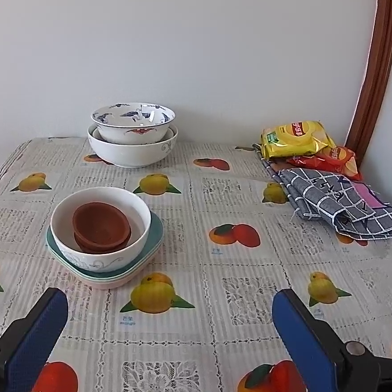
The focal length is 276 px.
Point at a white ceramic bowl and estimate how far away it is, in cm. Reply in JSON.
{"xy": [93, 258], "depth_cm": 28.0}
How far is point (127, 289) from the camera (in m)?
0.333
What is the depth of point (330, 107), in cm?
67.4
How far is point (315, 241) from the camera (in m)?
0.430
